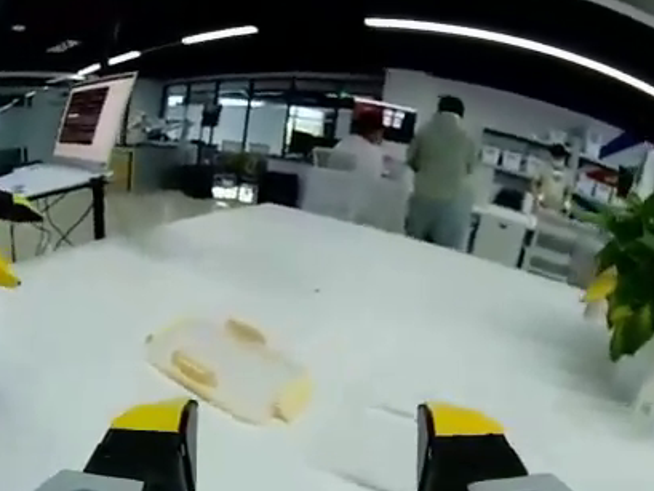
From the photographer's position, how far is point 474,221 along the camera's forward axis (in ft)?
8.949

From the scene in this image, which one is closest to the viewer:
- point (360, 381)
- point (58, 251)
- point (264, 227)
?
point (360, 381)

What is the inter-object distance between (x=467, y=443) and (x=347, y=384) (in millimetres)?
304

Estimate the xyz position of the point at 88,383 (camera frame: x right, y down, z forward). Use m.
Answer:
(-0.243, 0.141, 0.263)

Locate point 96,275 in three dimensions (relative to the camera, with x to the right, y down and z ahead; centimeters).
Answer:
(-39.6, 5.0, 48.6)

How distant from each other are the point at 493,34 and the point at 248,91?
408.1cm

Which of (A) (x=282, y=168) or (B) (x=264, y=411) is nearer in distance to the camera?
(B) (x=264, y=411)

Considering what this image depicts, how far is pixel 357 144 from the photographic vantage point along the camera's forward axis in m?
2.574

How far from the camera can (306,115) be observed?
5.568 m

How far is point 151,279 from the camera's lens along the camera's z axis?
520 millimetres

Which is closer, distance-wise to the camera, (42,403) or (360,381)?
(42,403)

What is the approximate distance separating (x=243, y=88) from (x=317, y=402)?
6080 millimetres

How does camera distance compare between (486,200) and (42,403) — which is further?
(486,200)

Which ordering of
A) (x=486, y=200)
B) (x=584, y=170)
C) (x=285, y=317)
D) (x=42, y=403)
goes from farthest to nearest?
(x=584, y=170) > (x=486, y=200) > (x=285, y=317) > (x=42, y=403)

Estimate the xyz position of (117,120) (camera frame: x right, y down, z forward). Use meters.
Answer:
(-0.470, -0.292, 0.627)

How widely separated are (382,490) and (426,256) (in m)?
0.761

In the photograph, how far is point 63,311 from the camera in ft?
1.196

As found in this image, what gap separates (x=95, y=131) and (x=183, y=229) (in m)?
0.349

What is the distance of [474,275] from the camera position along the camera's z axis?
2.715 ft

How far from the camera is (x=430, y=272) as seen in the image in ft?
2.601

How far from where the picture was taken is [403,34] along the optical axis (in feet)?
14.455

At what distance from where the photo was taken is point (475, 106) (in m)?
4.927

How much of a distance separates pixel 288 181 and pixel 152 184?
2.146 metres
